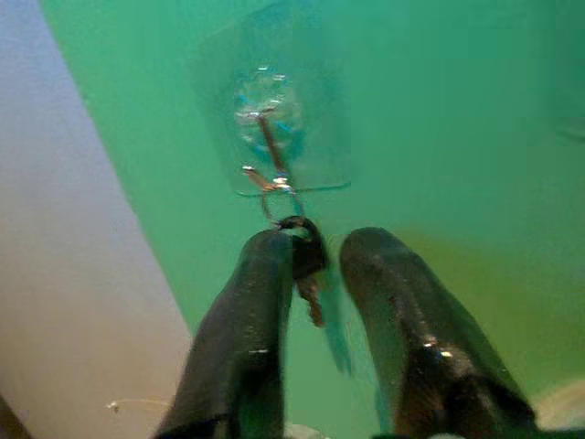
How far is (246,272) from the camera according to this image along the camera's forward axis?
7.8 cm

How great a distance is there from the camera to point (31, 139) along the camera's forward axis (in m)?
0.217

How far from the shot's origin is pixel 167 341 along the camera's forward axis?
0.755 ft

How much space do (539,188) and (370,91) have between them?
4.7 cm

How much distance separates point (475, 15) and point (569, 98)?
26 mm

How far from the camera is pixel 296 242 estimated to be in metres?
0.124

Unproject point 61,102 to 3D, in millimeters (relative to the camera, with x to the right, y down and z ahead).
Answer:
(-113, -55, 181)

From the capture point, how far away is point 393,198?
104mm

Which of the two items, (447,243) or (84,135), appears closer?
(447,243)

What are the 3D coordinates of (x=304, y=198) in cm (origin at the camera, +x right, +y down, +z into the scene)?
(0.4, -0.5, 12.0)

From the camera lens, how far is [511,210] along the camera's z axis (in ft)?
0.296

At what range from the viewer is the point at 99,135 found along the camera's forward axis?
174mm

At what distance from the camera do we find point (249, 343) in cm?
6.1

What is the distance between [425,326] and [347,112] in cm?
6.2

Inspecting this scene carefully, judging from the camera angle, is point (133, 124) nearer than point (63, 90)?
Yes

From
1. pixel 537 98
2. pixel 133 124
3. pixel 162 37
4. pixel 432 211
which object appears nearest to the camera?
pixel 537 98

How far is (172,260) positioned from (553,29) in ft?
0.546

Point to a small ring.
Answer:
(275, 196)
